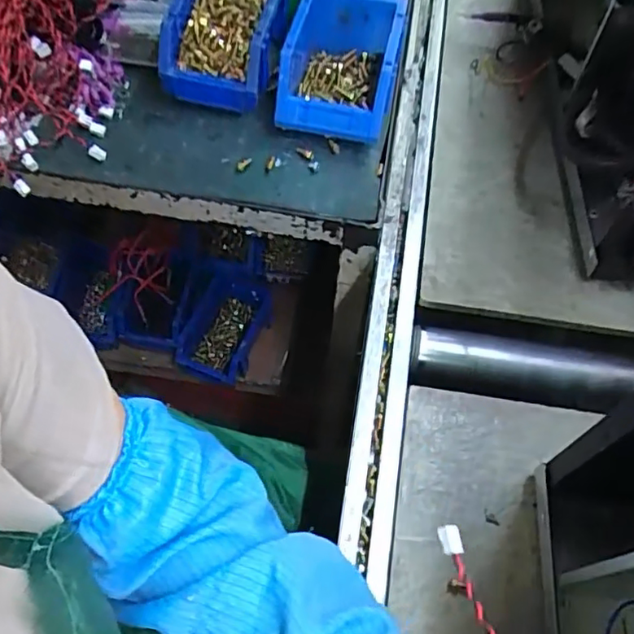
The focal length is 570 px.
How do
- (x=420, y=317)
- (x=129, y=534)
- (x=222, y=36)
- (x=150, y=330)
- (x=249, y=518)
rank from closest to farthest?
(x=129, y=534) → (x=249, y=518) → (x=420, y=317) → (x=222, y=36) → (x=150, y=330)

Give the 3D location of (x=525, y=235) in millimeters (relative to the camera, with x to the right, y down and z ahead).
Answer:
(213, -81, 588)

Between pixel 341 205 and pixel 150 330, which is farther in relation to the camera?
pixel 150 330

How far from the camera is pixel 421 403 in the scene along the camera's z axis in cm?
48.4

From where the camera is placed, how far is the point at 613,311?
0.54m

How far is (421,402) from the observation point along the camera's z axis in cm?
48.5

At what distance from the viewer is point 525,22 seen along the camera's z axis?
0.74 meters

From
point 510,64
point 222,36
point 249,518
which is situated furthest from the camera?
point 510,64

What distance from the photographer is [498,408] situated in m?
0.49

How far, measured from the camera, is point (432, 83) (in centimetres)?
71.5

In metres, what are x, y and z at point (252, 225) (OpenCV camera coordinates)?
(-0.064, -0.089, 0.581)

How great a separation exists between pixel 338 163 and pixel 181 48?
0.19m

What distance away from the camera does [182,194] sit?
561 mm

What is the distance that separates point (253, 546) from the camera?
0.31 metres

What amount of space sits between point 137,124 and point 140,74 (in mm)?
61

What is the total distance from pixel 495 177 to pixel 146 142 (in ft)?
1.23

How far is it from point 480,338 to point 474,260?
8.2 cm

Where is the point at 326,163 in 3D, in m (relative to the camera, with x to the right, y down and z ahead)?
(0.010, -0.154, 0.597)

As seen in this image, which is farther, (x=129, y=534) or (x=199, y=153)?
(x=199, y=153)

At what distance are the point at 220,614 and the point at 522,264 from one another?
433 millimetres

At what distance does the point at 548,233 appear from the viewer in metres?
0.59

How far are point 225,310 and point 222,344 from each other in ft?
0.20

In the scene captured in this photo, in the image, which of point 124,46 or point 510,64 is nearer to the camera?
point 124,46
